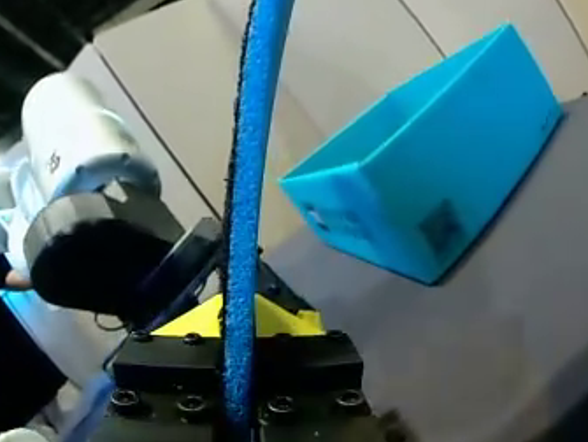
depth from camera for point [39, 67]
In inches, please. Looks like 182.4in.
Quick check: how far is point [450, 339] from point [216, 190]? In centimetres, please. Close to 143.5cm.
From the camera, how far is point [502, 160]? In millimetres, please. 352mm from the camera.
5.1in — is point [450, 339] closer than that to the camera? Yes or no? No.
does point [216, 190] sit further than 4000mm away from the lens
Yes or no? No.
